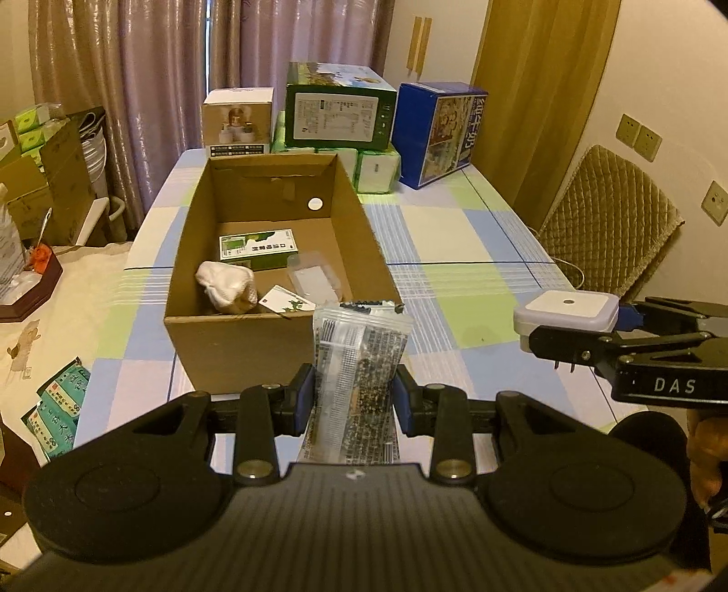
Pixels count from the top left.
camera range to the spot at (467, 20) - 70 centimeters
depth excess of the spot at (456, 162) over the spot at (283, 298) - 39 centimeters
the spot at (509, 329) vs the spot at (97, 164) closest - the spot at (509, 329)
